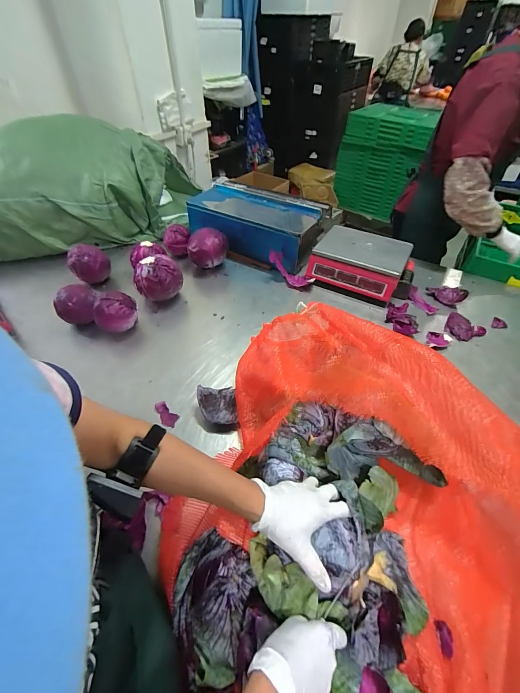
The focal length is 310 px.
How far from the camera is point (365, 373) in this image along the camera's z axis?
2.105 feet

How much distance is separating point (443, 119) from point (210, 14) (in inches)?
57.70

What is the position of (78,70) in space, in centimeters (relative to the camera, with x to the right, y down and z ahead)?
(-82.8, -126.2, 139.5)

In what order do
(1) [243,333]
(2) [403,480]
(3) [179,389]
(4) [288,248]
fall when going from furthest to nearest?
(4) [288,248] > (1) [243,333] > (3) [179,389] > (2) [403,480]

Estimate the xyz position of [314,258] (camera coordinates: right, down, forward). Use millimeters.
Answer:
(186, -303, 1048)

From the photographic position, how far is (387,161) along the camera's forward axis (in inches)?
73.48

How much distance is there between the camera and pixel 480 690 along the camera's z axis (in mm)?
423

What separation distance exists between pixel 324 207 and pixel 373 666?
1201 mm

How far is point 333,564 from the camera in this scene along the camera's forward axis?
1.330ft

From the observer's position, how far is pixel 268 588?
421 millimetres

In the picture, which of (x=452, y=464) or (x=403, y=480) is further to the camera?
(x=403, y=480)

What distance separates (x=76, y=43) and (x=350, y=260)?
5.073 feet

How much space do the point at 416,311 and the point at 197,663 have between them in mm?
977

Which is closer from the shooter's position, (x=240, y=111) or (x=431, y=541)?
(x=431, y=541)

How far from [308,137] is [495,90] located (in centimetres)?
184.7

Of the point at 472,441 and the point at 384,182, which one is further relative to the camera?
the point at 384,182

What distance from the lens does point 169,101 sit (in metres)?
1.463

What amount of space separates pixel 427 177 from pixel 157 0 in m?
1.354

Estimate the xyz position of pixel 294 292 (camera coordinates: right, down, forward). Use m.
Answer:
(0.119, -0.186, 1.047)

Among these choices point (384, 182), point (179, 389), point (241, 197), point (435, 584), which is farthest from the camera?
point (384, 182)

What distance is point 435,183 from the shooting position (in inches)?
44.10

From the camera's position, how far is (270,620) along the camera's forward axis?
40.9cm

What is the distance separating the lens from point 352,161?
6.495ft
